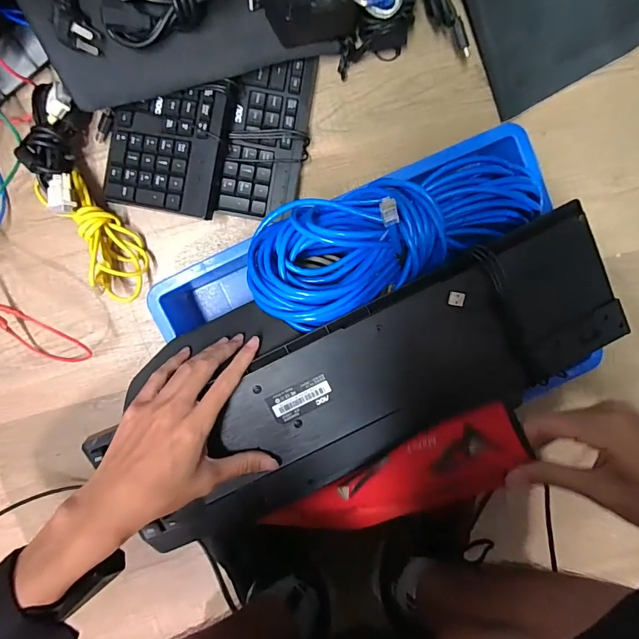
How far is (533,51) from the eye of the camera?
0.454m

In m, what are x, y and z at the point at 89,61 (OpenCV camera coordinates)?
(-0.236, -0.264, 0.393)

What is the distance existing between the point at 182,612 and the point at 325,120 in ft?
2.235

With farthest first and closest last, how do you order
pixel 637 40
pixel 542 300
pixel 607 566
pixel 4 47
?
1. pixel 607 566
2. pixel 637 40
3. pixel 4 47
4. pixel 542 300

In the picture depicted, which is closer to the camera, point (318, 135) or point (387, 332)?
point (387, 332)

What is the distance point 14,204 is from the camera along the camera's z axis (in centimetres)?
45.9

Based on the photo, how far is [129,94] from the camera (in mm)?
415

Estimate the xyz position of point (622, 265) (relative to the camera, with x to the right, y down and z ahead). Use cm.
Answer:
(40.3, -7.2, 50.7)

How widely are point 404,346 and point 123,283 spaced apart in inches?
13.84

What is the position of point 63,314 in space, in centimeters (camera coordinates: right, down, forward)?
(-31.5, -0.7, 47.5)

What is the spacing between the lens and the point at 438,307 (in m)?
0.350

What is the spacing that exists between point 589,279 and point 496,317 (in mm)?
101

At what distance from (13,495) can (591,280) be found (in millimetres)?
724

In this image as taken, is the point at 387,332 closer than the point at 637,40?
Yes

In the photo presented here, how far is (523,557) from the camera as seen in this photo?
1.833 feet

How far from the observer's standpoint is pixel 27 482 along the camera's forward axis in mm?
505

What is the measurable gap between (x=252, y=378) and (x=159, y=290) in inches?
5.94

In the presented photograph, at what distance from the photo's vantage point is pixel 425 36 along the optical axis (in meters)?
0.456

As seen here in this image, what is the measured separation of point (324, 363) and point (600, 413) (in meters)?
0.206

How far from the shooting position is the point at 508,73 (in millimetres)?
454

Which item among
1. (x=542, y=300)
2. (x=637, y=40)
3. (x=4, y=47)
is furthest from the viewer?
(x=637, y=40)

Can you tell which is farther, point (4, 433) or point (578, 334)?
point (4, 433)

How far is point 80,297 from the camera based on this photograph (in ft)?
1.551
